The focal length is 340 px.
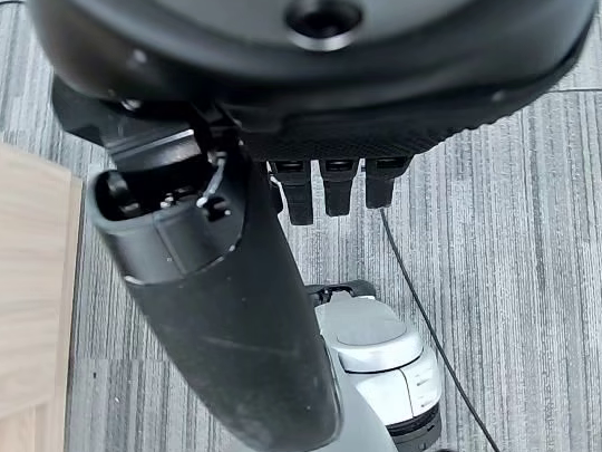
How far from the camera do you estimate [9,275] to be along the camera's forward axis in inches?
16.63

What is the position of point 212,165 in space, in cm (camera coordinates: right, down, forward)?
(-1.8, -1.2, 7.0)

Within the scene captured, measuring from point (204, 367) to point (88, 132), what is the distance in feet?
0.193

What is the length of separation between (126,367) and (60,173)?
0.309m

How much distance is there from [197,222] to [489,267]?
530 millimetres

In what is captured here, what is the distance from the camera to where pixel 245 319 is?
7.7 cm

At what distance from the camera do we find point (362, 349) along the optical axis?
9.26 inches

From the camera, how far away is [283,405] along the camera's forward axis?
0.301ft

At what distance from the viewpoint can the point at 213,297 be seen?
0.238 ft

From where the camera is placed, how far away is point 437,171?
522mm

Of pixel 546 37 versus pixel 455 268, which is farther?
pixel 455 268

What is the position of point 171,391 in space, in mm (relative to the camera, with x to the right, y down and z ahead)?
(-198, 252, 501)

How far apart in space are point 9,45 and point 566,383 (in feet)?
3.525

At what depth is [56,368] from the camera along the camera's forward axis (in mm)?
492

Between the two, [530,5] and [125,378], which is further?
[125,378]

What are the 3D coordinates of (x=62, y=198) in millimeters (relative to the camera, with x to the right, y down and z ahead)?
(-359, -41, 513)

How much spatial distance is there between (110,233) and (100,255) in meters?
0.539

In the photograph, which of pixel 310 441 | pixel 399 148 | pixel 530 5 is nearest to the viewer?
pixel 530 5

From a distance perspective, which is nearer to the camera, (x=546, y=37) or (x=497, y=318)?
(x=546, y=37)

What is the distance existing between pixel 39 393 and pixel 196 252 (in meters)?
0.569

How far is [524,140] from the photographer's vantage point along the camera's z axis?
1.667 ft

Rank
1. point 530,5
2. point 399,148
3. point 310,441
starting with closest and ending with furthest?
point 530,5 → point 399,148 → point 310,441

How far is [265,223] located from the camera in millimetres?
78
